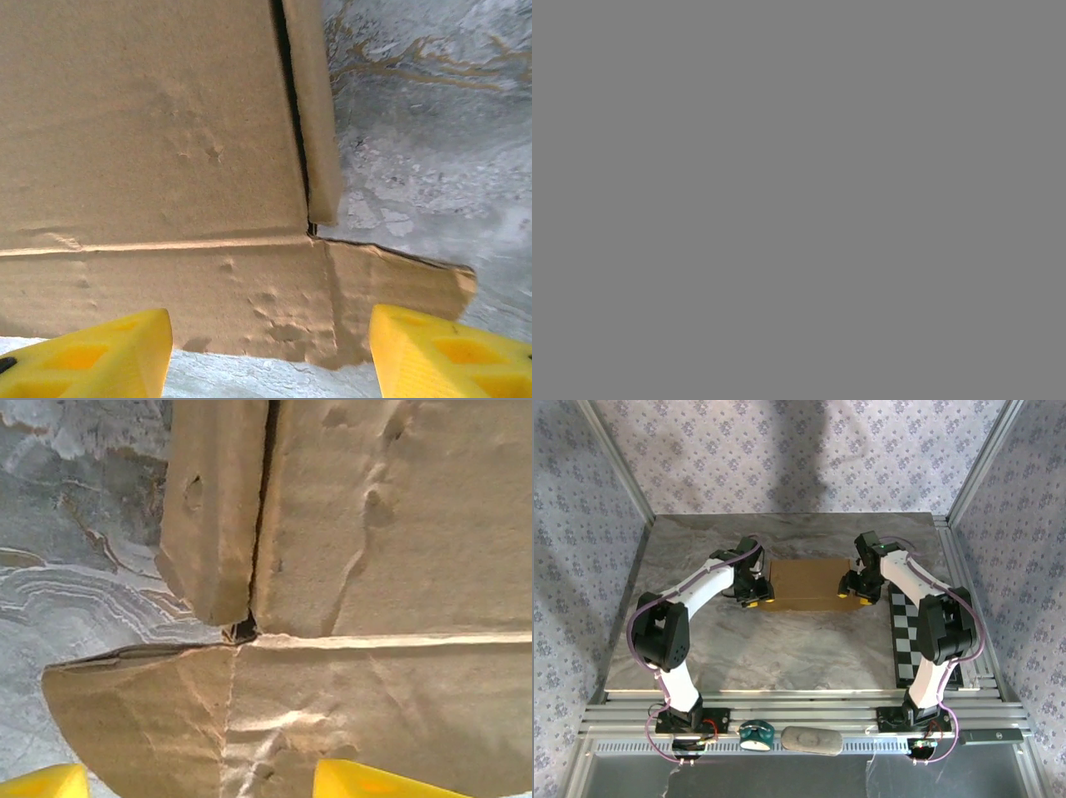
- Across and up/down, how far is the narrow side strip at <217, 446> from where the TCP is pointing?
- right 4 mm, up 56 mm
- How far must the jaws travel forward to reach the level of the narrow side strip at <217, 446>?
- 36 mm
